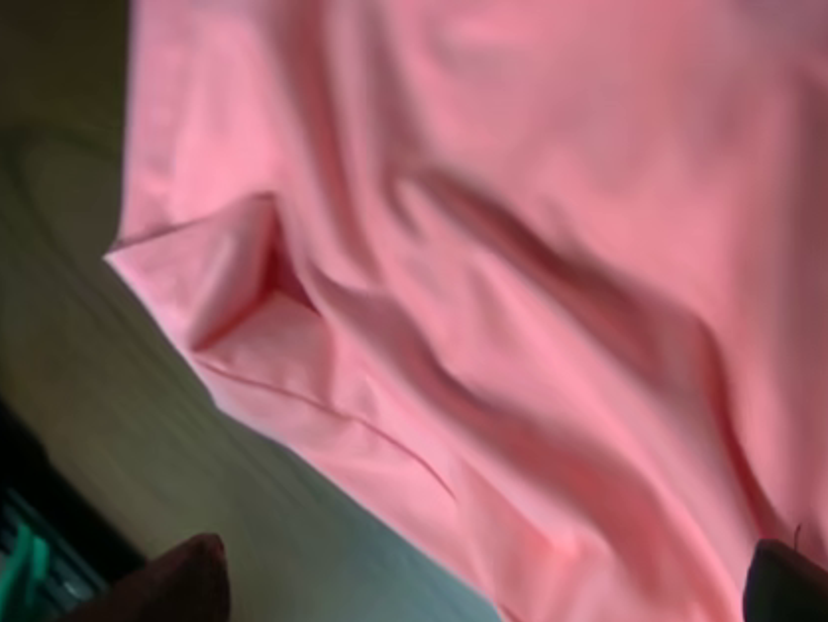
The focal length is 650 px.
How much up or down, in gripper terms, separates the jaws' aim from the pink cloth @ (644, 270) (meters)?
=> up 0.014 m
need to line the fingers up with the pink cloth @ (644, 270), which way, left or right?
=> right
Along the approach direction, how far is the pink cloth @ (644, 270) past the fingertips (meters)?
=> 0.112 m
